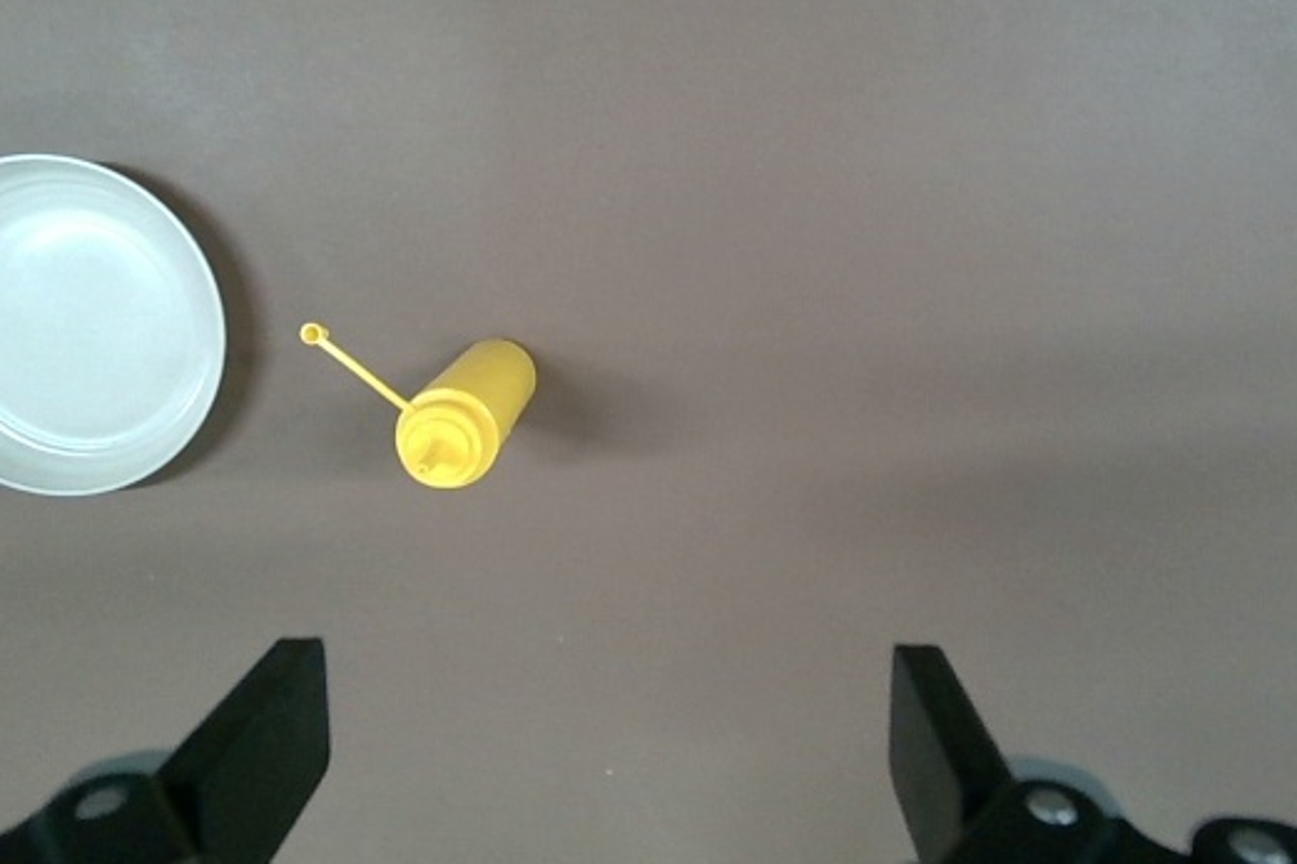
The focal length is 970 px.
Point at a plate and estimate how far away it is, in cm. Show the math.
Location: (53, 324)
Edge pixels: (52, 155), (52, 494)
Size in pixels = 494 - 155 = 339 px
True size ≈ 20.1 cm
Depth = focal length * true size / size in pixels = 970 * 20.1 / 339 = 57.5 cm
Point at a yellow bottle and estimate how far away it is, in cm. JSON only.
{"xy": [456, 424], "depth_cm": 43.0}
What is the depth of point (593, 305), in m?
0.576
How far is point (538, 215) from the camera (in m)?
0.569
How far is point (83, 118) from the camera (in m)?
0.559
